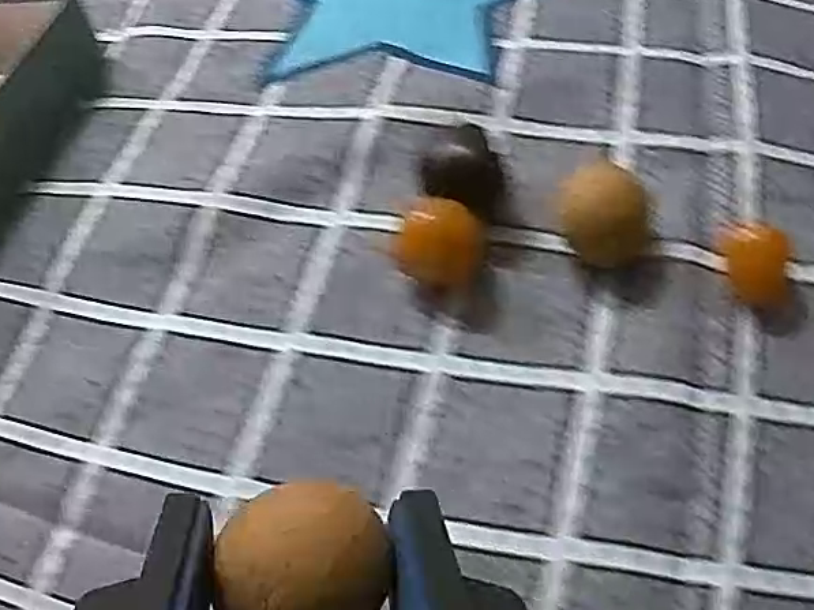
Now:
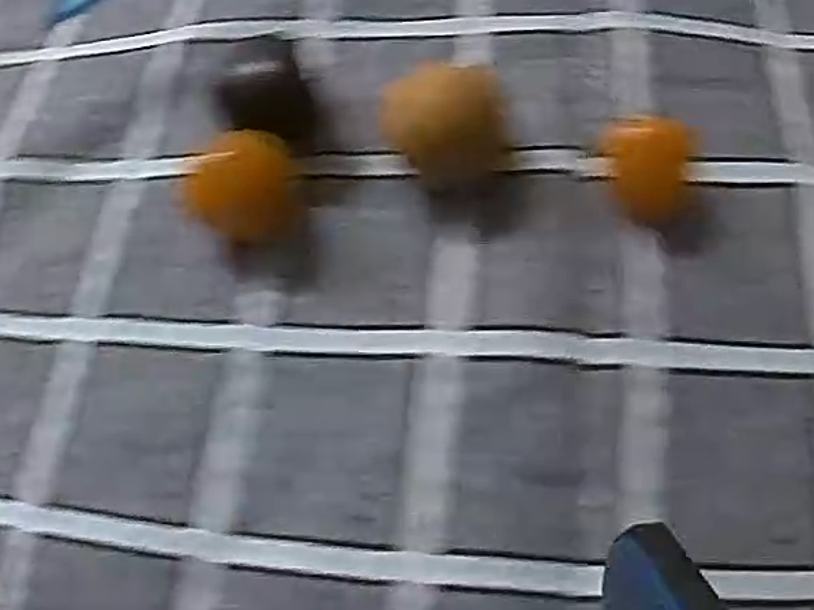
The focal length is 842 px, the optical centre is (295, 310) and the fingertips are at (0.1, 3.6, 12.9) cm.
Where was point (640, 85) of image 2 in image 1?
[751, 199]
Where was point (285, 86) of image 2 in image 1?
[478, 169]
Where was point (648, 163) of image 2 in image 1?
[755, 261]
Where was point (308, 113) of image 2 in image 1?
[492, 193]
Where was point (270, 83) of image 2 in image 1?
[466, 165]
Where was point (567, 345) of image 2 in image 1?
[686, 393]
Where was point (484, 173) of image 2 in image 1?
[631, 257]
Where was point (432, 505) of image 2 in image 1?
[575, 503]
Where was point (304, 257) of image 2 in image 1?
[482, 305]
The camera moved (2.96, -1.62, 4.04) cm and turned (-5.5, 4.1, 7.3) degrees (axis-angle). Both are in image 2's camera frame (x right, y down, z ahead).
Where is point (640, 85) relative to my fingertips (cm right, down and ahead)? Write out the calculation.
In image 1: (751, 199)
Lens distortion: too large to triangulate
Estimated depth ≈ 17.6 cm
Right of the camera ≈ 7.9 cm
Down from the camera ≈ -5.1 cm
Offset = (right, down, depth) − fingertips = (7.9, -5.1, 17.6) − (0.1, 3.6, 12.9) = (7.8, -8.7, 4.7) cm
Would closing now pinch that exact spot? no
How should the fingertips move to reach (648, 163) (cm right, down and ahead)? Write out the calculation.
In image 1: (755, 261)
Lens distortion: too large to triangulate
Estimated depth ≈ 15.2 cm
Right of the camera ≈ 6.9 cm
Down from the camera ≈ -2.9 cm
Offset = (right, down, depth) − fingertips = (6.9, -2.9, 15.2) − (0.1, 3.6, 12.9) = (6.8, -6.5, 2.3) cm
Would closing now pinch that exact spot? no
